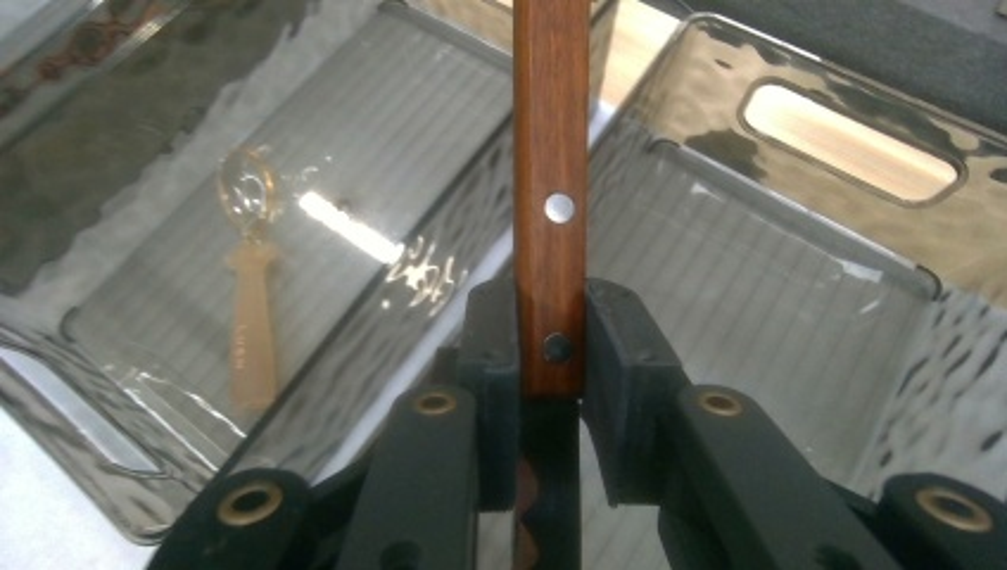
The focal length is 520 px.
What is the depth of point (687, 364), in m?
0.23
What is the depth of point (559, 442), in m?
0.09
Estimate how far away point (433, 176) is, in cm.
26.7
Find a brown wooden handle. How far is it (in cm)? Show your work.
Position in the image: (252, 357)
Edges: (252, 243), (252, 409)
Apparent size = 409 − 243 = 166 px
True size ≈ 8.0 cm
Depth = focal length × true size ÷ apparent size = 520 × 8.0 ÷ 166 = 25.1 cm
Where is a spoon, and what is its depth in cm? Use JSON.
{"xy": [245, 181], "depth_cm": 26.8}
